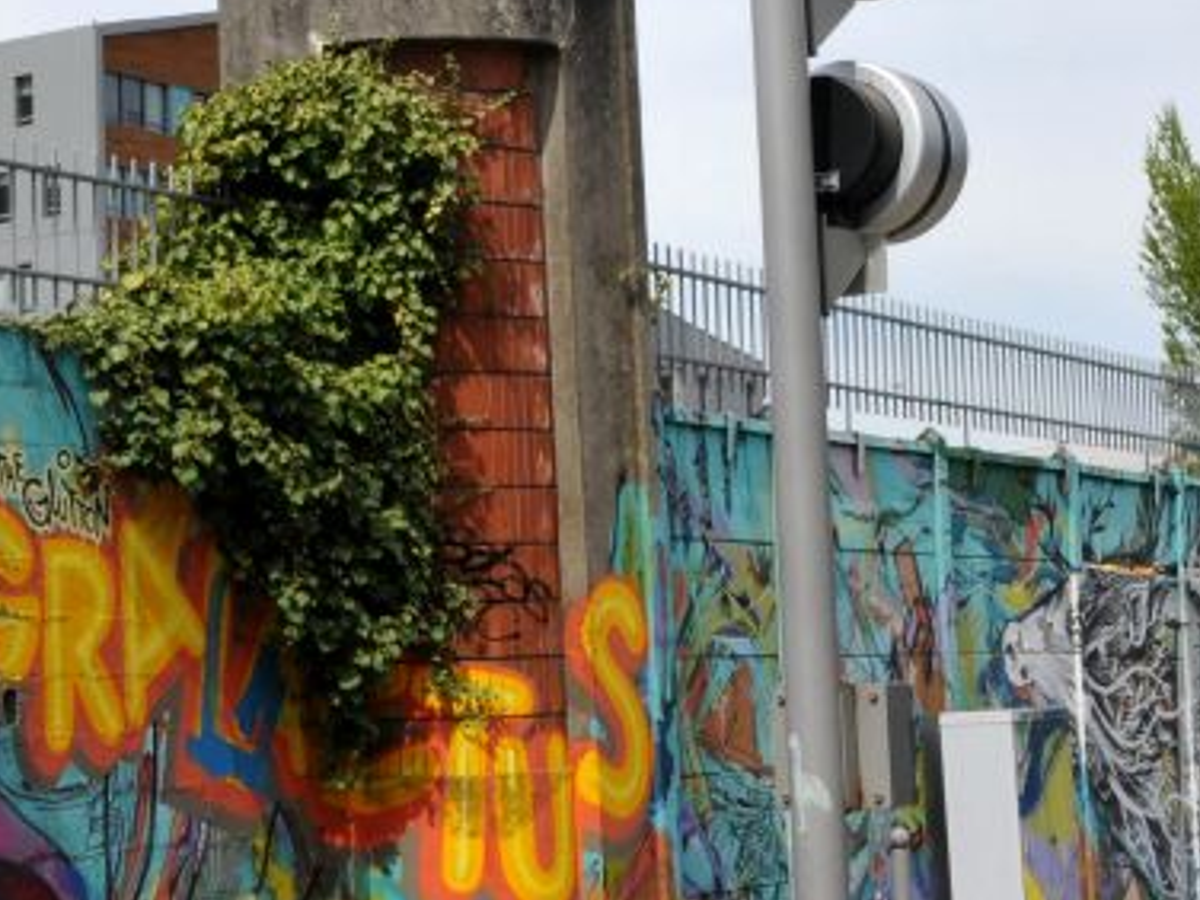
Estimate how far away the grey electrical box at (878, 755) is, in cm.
671.5
